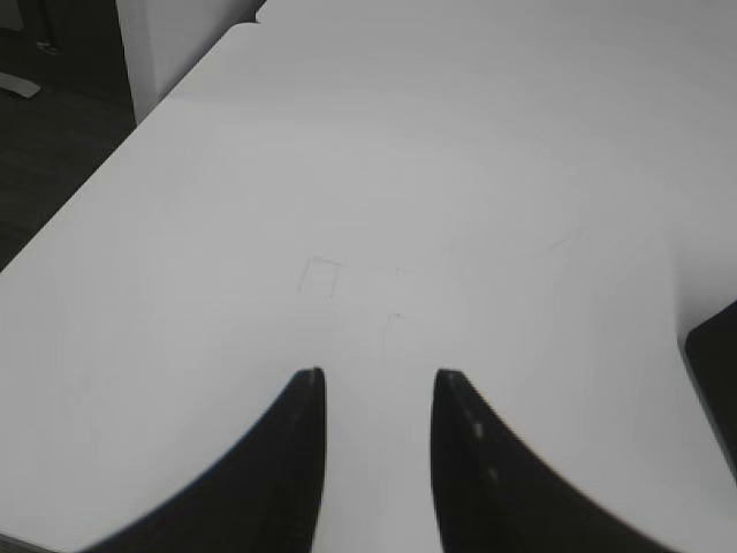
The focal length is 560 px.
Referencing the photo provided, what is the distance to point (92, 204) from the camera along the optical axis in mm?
411

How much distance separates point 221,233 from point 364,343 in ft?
0.441

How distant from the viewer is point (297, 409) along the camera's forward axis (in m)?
0.097

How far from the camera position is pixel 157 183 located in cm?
43.3

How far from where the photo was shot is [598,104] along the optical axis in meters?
0.592

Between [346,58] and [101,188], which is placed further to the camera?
[346,58]

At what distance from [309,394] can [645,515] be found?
0.292 meters

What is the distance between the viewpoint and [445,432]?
0.102 m

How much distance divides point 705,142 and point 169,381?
0.549 m

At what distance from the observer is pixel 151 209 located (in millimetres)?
415

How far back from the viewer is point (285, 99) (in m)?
0.527

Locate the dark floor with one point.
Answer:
[46,174]

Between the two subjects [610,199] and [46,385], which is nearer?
[46,385]

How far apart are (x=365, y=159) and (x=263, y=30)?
0.222 metres

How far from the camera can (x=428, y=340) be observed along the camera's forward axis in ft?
1.227

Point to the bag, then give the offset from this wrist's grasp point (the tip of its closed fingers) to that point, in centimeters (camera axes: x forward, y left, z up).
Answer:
(715, 358), offset (25.2, -22.2, -3.2)

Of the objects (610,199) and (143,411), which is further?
(610,199)

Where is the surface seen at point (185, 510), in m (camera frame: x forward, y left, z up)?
(0.069, 0.023, -0.030)

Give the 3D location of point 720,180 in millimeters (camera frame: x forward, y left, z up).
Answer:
(534, -326, 75)
